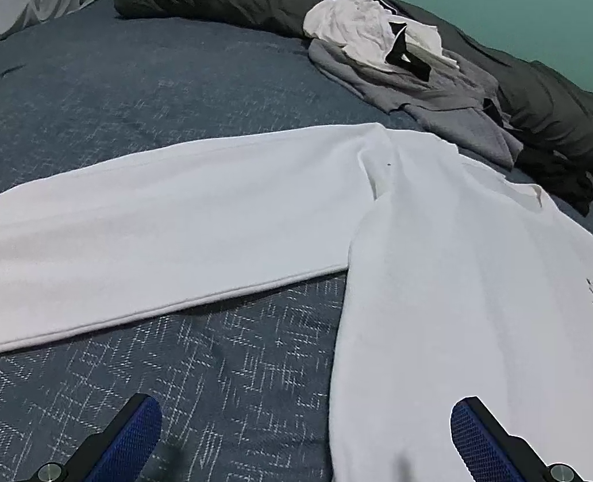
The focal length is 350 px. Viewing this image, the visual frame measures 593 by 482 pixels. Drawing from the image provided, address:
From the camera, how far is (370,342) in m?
0.181

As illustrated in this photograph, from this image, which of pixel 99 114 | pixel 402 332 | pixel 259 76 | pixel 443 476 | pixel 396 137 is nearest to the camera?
pixel 443 476

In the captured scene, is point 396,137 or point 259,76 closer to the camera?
point 396,137

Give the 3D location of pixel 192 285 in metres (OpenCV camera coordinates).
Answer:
(-0.057, 0.023, 0.186)

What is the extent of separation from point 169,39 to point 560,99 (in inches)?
39.29

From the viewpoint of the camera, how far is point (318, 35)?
2.142 ft

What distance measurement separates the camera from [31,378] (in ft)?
0.412

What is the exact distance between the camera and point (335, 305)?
20.7 cm

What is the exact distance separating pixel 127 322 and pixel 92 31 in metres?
0.745

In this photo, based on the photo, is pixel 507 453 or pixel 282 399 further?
pixel 282 399

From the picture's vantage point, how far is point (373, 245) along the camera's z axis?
0.234 meters

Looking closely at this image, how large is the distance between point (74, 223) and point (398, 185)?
0.258 m

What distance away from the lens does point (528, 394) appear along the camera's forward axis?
0.184 metres

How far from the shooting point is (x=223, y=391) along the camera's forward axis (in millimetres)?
156

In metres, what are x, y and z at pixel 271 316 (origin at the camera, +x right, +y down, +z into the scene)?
(-0.014, 0.042, 0.195)

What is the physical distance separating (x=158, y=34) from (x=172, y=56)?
17.9 cm

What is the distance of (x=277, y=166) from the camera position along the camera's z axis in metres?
0.287

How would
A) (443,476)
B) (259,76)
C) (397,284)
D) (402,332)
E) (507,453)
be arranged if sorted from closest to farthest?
(507,453) → (443,476) → (402,332) → (397,284) → (259,76)

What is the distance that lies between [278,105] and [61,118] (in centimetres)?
24.6

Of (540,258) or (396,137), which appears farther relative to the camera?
(396,137)

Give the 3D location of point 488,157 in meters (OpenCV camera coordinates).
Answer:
(0.316, -0.149, 0.517)

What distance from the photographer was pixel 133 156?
0.819 ft

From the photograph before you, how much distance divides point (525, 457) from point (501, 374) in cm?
15.3
